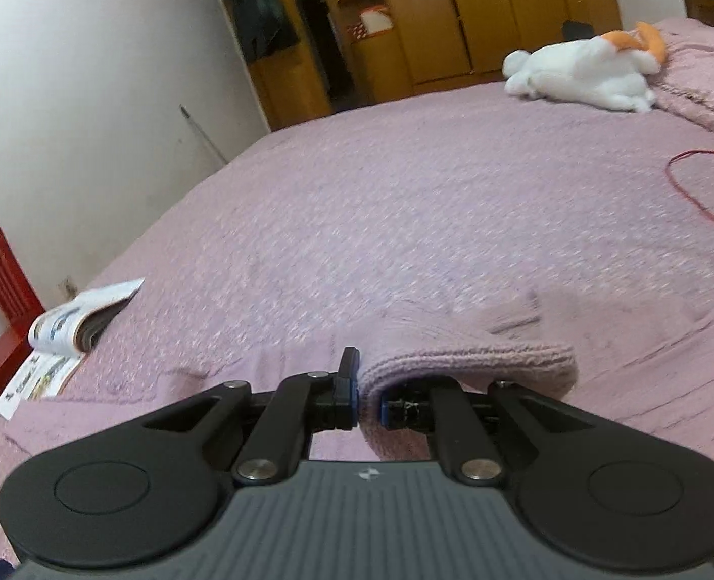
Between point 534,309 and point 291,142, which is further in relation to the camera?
point 291,142

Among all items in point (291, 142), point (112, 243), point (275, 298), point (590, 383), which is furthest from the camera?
point (112, 243)

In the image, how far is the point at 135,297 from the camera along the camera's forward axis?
0.572 metres

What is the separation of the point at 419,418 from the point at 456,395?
0.039 feet

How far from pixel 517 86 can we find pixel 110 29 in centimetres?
225.6

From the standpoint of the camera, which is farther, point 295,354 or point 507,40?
point 507,40

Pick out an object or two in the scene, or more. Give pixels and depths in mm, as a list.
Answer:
- plush toy [584, 73]: 696 mm

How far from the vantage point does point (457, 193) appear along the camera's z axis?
1.735 ft

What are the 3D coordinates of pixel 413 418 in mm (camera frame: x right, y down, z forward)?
(14, 33, 93)

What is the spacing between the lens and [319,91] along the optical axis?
2.642 m

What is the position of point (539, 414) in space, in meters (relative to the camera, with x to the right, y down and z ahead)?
(0.041, 0.029, 0.076)

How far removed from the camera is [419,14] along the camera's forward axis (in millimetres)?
1990

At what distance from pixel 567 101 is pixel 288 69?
249.8 centimetres

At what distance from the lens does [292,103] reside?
2873 millimetres

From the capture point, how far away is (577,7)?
1.690 meters

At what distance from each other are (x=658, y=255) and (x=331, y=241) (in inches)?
16.10

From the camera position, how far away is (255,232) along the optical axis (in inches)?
24.36

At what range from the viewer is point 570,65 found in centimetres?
72.7
